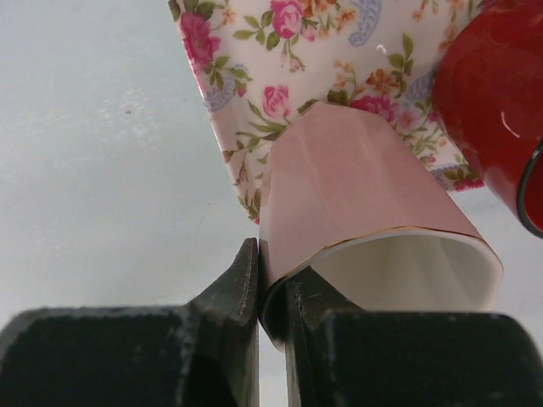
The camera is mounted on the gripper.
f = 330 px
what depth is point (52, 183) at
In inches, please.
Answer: 8.1in
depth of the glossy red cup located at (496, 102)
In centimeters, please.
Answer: 12.7cm
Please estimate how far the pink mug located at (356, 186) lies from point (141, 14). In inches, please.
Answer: 5.1in
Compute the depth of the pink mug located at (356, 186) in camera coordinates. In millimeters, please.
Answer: 105mm
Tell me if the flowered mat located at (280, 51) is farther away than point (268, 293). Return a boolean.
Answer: true
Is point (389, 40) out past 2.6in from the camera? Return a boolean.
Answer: true
